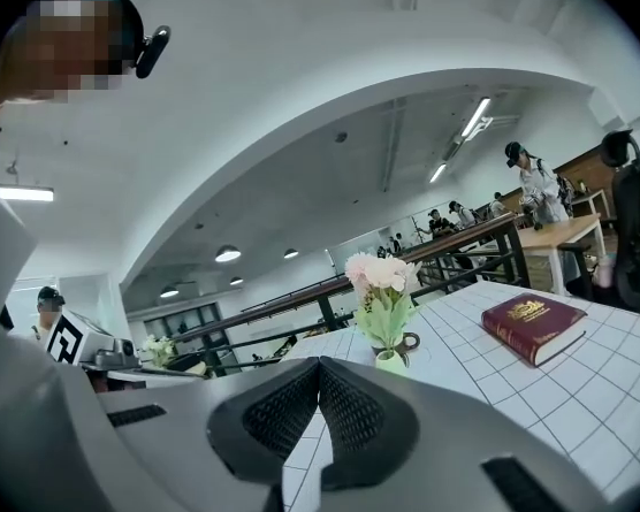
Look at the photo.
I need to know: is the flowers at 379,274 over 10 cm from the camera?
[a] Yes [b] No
a
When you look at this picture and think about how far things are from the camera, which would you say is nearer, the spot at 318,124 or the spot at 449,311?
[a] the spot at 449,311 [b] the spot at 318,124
a
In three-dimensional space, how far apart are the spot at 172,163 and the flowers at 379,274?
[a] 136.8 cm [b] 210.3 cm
b
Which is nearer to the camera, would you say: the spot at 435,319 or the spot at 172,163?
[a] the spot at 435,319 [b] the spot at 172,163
a
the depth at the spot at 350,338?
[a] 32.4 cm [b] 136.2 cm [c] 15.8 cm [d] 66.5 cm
d
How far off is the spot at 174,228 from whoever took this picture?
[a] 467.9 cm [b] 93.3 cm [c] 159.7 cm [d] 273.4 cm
c
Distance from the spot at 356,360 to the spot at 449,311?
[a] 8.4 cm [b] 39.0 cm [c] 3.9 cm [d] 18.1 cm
b
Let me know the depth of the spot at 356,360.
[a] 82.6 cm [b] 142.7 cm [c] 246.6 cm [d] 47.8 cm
d
